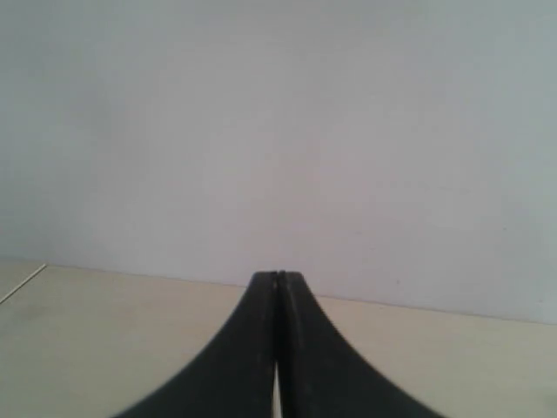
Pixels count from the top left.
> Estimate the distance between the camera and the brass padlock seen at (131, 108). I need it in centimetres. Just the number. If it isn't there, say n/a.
n/a
